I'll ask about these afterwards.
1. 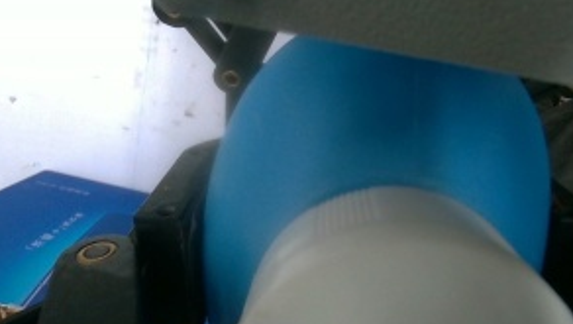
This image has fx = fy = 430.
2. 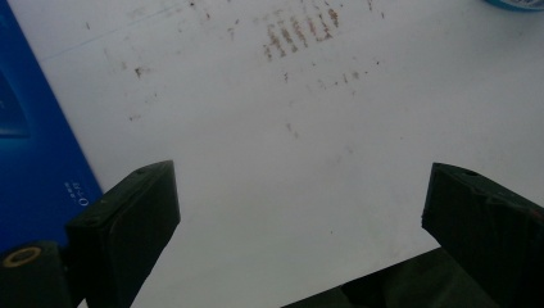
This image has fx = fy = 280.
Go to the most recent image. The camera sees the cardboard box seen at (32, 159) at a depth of 8 in.
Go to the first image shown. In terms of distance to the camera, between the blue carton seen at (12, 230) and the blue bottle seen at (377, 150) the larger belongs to the blue carton.
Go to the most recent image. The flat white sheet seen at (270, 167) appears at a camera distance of 10 in.
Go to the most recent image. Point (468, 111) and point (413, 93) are 2 in apart.
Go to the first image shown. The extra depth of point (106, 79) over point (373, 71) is 11 in.
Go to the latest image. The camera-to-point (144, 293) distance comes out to 11 in.
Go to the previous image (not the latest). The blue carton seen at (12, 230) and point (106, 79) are 5 in apart.
